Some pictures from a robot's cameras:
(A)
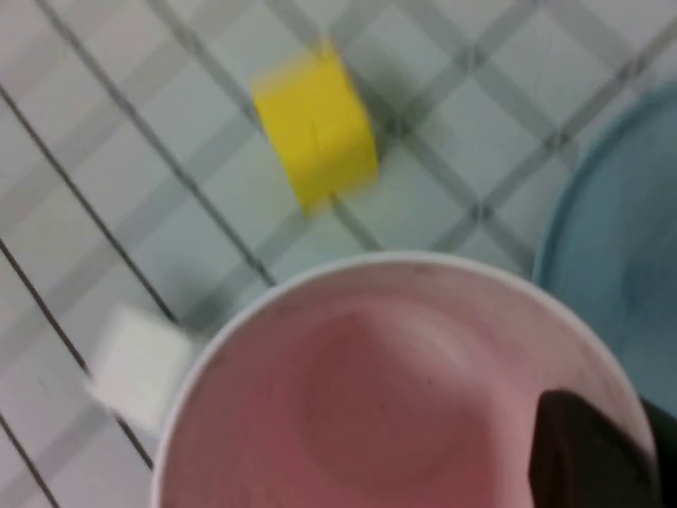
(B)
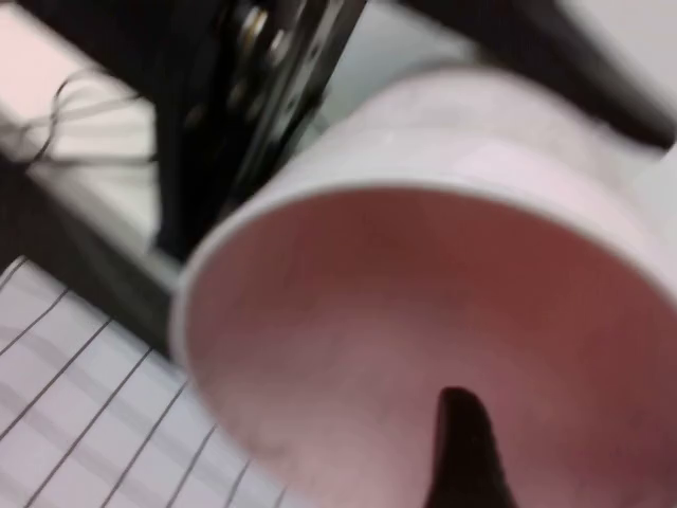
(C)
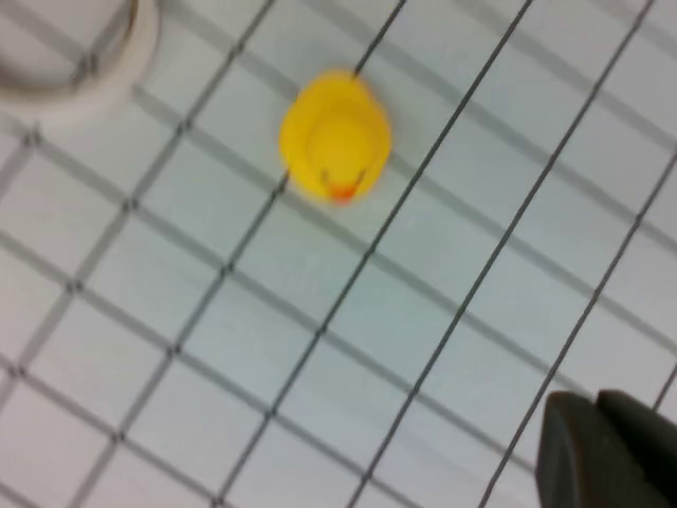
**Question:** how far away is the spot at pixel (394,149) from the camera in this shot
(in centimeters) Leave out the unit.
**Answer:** 29.7

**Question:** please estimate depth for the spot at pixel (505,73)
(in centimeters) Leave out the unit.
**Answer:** 30.6

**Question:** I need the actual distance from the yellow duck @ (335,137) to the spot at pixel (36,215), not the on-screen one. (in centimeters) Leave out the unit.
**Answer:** 13.4

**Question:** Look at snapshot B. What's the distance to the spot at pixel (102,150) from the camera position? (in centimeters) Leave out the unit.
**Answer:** 49.5

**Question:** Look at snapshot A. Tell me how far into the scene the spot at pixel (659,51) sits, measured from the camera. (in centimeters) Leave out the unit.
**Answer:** 26.6

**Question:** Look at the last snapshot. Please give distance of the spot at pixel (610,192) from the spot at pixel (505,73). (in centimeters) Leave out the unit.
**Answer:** 7.6

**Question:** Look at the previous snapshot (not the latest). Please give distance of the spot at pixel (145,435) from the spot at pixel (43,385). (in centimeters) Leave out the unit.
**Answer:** 8.1

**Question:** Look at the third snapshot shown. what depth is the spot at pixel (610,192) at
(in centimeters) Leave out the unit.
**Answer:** 30.7

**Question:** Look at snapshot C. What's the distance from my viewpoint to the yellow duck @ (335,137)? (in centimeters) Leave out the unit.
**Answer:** 25.4

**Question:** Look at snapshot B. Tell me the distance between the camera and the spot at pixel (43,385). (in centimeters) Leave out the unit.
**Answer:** 44.8

